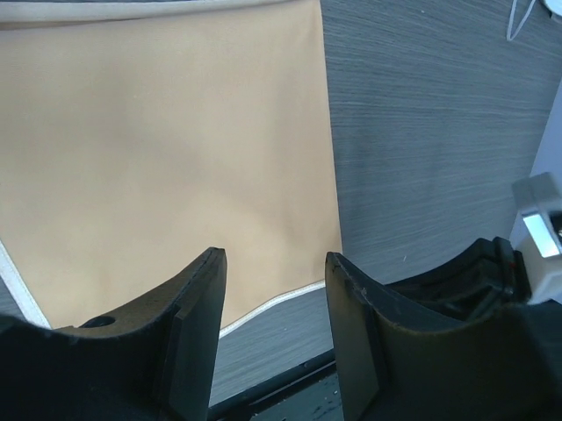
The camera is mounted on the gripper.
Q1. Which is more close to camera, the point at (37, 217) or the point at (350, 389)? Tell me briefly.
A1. The point at (350, 389) is closer.

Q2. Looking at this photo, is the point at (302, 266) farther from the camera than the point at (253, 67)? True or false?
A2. true

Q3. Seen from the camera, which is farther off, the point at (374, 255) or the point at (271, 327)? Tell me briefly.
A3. The point at (374, 255).

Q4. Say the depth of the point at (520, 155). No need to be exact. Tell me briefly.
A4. Looks like 571mm.

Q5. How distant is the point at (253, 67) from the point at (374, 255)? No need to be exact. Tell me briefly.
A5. Approximately 259mm.

